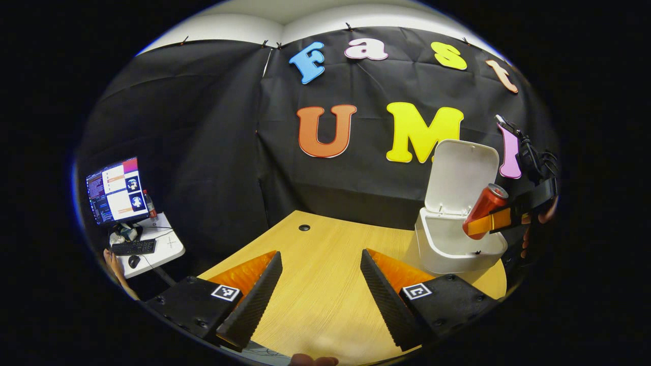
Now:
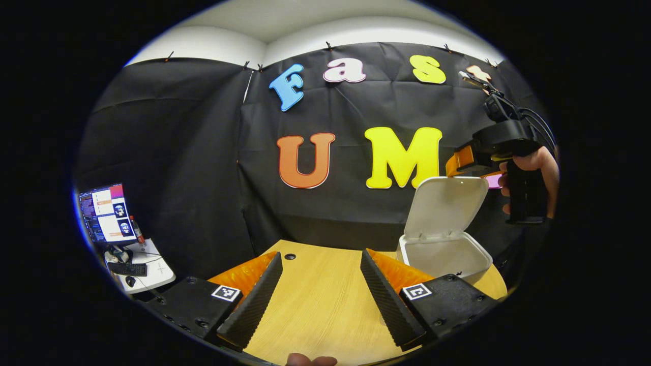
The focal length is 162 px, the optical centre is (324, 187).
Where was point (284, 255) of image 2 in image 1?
[298, 227]
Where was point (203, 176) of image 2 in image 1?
[220, 146]
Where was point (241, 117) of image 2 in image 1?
[260, 90]
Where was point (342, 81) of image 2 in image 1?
[363, 58]
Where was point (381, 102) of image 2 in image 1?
[403, 79]
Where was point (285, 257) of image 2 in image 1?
[299, 228]
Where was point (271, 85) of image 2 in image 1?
[291, 60]
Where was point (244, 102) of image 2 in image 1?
[263, 77]
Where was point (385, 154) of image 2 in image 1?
[406, 129]
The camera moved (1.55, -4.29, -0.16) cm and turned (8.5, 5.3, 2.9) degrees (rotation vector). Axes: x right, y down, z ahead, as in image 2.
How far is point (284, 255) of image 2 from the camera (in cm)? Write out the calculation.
In image 1: (298, 227)
Lens distortion: too large to triangulate
Depth by eye ≈ 63.8 cm
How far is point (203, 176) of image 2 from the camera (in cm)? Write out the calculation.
In image 1: (220, 146)
Lens distortion: too large to triangulate
Depth by eye ≈ 60.6 cm
